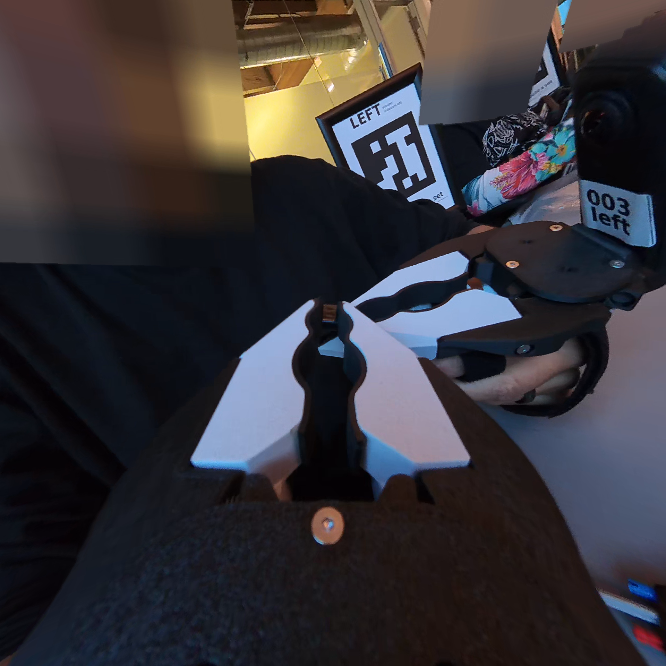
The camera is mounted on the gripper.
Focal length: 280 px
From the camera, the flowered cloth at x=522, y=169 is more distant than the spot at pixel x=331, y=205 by twenty-eight centimetres.
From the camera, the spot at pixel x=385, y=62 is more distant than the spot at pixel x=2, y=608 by forty-seven centimetres.
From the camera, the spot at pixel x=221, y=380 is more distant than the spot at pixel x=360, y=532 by four centimetres.
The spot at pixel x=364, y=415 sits seven centimetres from the camera.
